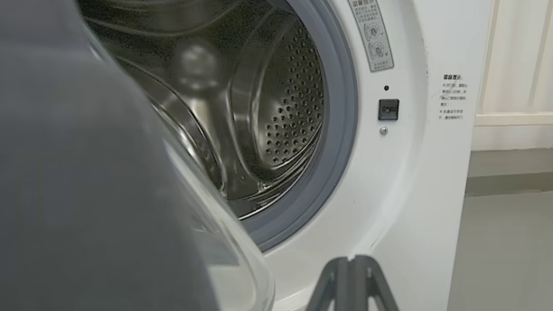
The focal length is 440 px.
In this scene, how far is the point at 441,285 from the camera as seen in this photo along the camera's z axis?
49.9cm

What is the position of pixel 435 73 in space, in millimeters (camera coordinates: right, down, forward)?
(149, -78, 415)

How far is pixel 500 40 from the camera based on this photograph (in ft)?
4.171

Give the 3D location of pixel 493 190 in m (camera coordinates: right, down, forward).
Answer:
(0.671, 0.108, 1.310)

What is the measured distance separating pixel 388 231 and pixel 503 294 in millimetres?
531

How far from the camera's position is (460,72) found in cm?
41.6

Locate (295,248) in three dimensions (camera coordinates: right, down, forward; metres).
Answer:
(0.020, 0.101, 0.481)

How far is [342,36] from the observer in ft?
1.351

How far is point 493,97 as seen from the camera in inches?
52.80

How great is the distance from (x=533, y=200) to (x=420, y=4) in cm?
110.9

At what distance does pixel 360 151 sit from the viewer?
0.452 meters

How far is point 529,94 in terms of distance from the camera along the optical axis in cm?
134.9

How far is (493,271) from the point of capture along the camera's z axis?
2.972 ft

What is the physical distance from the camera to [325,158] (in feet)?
1.473

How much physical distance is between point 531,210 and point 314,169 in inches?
39.71

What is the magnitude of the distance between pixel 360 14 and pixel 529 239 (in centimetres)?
90.0
